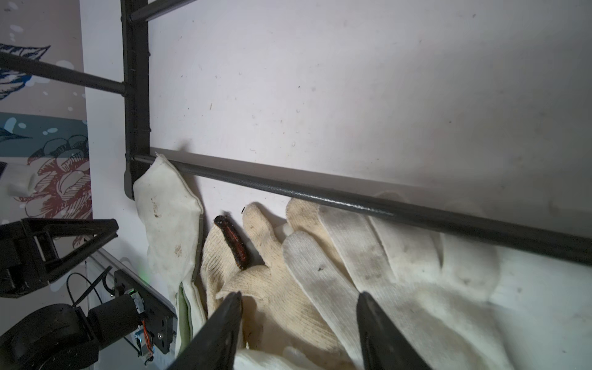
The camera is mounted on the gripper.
1. From the wrist camera view, is the dark-edged cuff on the gripper's left side? (yes/no)
Yes.
2. how far forward must the claw go to be level with the dark-edged cuff
Round it.
12 centimetres.
3. Check the distance from my fingertips to the knit gloves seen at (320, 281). Round it.
7 centimetres.
